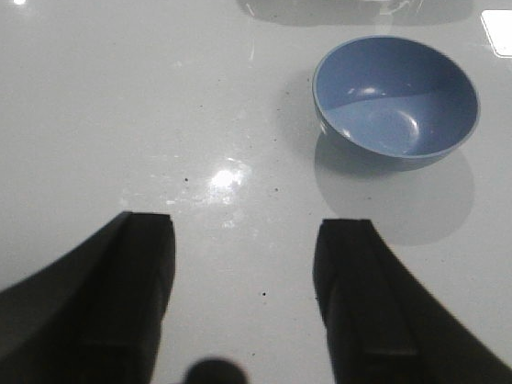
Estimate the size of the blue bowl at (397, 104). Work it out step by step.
True size ≈ 13.3 cm
Edge pixels: (318, 67), (470, 134)
Size in the image = sqrt((470 - 318)^2 + (134 - 67)^2) = 166 px
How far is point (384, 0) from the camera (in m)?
0.533
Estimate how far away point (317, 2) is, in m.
0.530
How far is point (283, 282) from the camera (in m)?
0.339
